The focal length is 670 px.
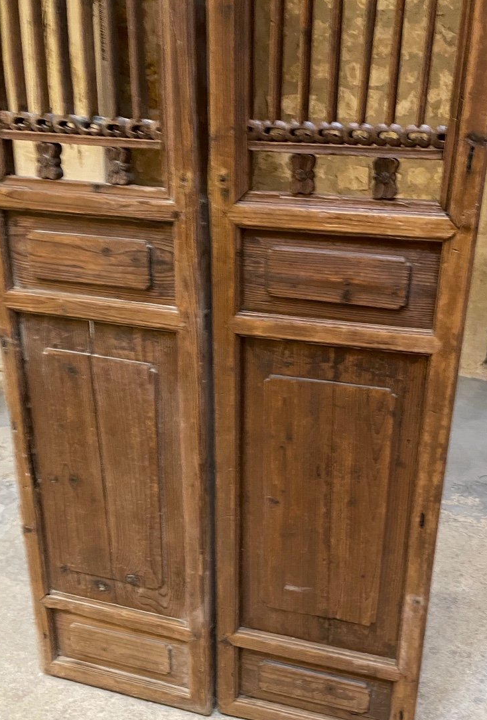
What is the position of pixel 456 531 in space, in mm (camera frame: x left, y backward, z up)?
(-671, -2127, -541)

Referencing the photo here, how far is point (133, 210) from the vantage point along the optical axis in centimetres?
115

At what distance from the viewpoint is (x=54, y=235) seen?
47.9 inches

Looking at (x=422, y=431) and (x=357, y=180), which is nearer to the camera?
(x=422, y=431)

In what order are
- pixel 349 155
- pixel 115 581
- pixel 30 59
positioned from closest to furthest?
pixel 349 155 → pixel 115 581 → pixel 30 59

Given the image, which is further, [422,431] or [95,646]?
[95,646]

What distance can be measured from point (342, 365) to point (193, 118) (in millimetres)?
484

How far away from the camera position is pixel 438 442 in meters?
1.16

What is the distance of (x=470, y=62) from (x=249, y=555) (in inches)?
38.2

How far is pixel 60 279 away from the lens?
1244mm

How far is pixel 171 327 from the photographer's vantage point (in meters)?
1.21

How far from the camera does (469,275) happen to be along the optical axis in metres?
1.06

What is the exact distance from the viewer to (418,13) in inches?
82.7

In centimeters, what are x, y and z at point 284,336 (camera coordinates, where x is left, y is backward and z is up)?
(-7, -117, 4)

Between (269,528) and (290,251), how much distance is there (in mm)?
557

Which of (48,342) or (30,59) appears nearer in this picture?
(48,342)

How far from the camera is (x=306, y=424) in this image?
1.23m

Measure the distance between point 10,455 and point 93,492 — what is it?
1257 mm

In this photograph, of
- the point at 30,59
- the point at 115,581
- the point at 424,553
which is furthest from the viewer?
the point at 30,59

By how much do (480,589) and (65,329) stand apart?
1.37 m

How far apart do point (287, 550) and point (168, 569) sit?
0.26 meters

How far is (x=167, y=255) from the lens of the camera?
1.17 meters

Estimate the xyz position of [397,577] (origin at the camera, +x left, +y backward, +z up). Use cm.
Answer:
(-30, -130, -42)
